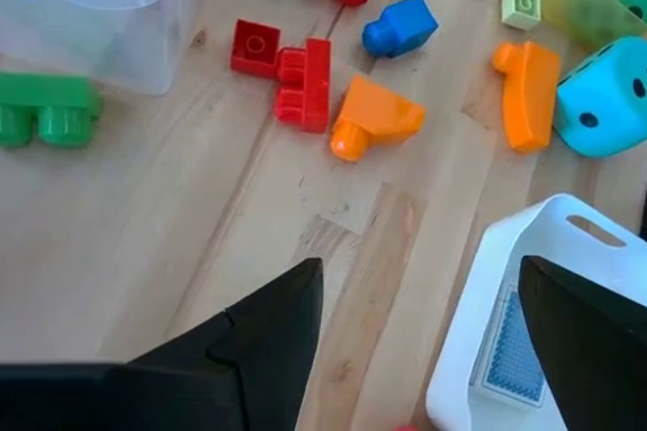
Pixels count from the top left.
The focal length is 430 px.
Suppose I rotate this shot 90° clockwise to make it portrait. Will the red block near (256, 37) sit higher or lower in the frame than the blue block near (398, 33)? higher
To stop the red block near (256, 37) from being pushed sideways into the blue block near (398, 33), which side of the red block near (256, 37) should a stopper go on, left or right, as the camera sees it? right
